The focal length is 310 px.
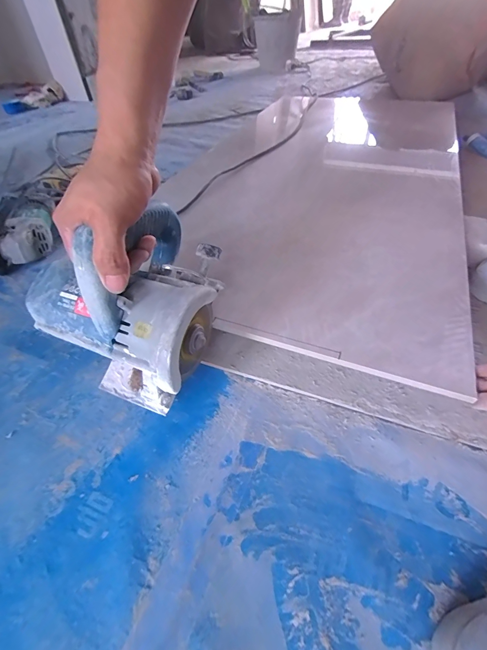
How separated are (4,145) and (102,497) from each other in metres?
1.303

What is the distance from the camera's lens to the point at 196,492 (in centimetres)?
31.8

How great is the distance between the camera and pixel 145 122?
0.251 metres

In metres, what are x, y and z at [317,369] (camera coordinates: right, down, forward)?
(0.096, 0.058, 0.407)

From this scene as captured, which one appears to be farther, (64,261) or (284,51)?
(284,51)

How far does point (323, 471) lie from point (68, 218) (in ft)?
1.104

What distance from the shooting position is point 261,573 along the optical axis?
10.67 inches

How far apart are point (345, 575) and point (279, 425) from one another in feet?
0.471

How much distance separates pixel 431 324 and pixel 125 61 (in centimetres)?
39.9

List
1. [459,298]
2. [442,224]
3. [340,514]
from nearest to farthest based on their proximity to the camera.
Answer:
[340,514]
[459,298]
[442,224]

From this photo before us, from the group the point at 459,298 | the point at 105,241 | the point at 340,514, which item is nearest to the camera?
the point at 105,241

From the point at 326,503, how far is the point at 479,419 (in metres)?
0.197

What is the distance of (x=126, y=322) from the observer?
30.5cm

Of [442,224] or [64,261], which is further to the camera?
[442,224]

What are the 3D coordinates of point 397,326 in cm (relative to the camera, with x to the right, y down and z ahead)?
(18.7, 0.2, 37.8)

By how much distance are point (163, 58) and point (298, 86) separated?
1665 mm

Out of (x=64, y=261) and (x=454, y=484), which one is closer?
(x=454, y=484)

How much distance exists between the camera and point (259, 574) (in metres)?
0.271

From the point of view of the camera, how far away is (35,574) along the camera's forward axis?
27.9 centimetres

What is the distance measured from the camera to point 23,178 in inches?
35.56

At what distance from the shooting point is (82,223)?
0.828ft

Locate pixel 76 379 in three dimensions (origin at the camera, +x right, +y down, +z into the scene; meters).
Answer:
(-0.224, 0.073, 0.419)

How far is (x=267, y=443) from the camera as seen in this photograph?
0.348 metres
